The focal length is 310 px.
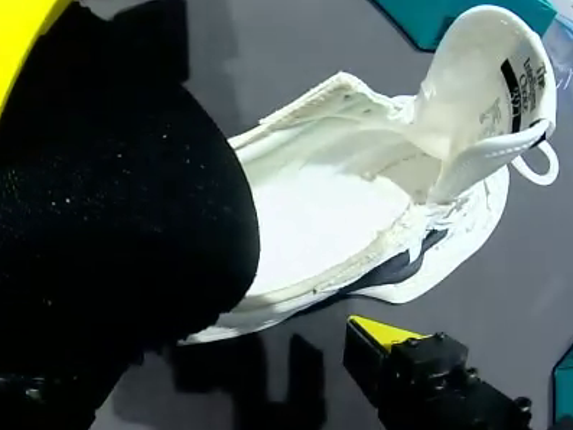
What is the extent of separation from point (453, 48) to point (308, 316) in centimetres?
17.1

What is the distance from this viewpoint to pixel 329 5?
342 millimetres

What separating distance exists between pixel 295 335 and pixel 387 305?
68mm

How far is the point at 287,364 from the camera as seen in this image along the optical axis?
17.9 centimetres

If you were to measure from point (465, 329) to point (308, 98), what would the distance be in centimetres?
20.8

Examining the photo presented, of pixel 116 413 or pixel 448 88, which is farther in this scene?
pixel 116 413

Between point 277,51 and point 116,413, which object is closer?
point 116,413

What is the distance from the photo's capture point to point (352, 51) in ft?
0.99

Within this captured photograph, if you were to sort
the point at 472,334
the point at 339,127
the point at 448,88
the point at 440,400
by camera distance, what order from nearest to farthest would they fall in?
the point at 440,400 → the point at 448,88 → the point at 339,127 → the point at 472,334

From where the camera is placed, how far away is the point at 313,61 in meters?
0.29

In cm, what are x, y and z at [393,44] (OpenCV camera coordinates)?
(14.0, -20.7, 32.1)

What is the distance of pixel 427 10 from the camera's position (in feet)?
0.92

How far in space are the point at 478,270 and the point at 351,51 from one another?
0.26 meters

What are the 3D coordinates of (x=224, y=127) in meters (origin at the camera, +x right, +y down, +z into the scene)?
(-0.050, -0.072, 0.241)

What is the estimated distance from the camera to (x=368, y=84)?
0.925 ft

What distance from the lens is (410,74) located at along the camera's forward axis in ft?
0.98

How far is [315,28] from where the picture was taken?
1.027ft

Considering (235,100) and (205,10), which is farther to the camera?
(205,10)

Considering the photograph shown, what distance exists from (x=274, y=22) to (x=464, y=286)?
1.096ft

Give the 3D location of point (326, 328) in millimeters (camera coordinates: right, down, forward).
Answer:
(28, 74, 191)

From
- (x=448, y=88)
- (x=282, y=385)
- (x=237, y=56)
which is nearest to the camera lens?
(x=448, y=88)

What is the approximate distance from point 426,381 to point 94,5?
1.785 feet

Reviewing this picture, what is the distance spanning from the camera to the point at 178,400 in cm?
16.0
